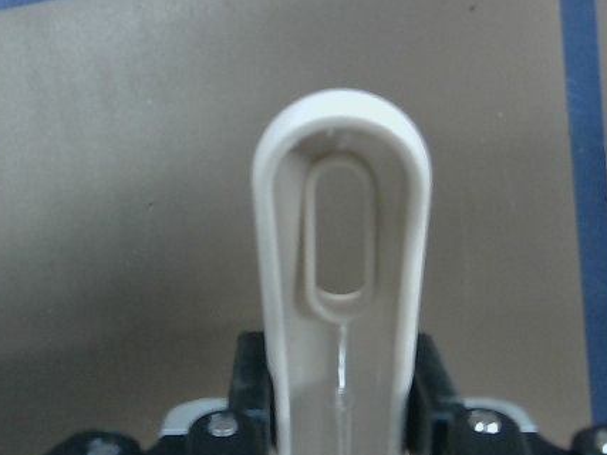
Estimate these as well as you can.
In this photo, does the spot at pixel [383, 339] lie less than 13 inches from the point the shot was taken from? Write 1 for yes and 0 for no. 1
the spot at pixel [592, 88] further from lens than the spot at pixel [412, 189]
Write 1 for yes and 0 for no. 1
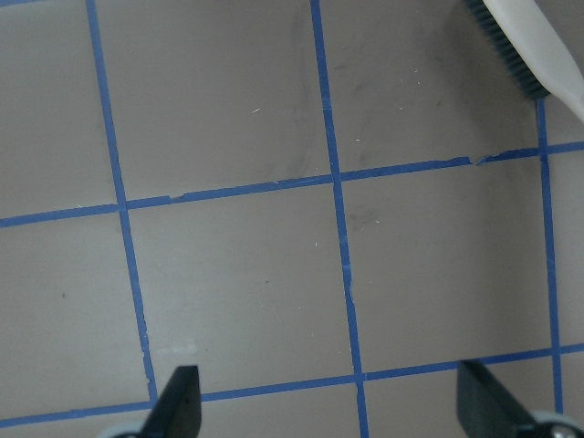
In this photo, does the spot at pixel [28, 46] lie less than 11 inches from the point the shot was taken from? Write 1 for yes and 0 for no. 0
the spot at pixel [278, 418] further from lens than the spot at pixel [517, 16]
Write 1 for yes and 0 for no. 1
